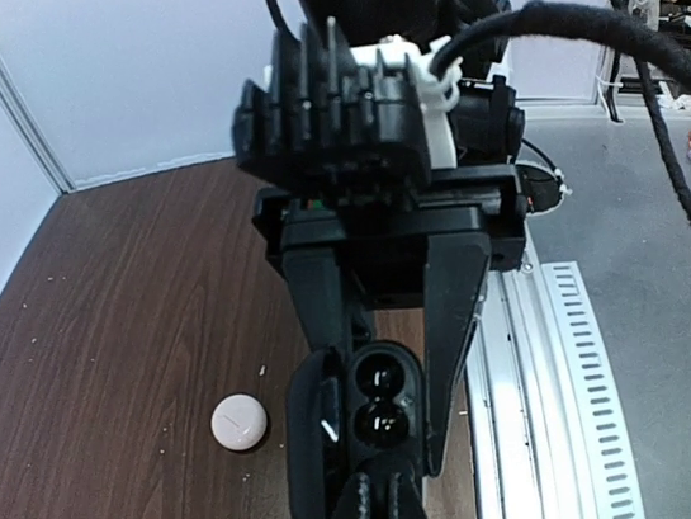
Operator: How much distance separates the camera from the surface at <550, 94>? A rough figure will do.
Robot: 59 cm
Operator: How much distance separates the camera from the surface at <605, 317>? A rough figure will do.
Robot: 34 cm
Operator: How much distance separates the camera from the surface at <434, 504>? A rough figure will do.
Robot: 28 cm
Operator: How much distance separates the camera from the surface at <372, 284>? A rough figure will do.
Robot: 17 cm
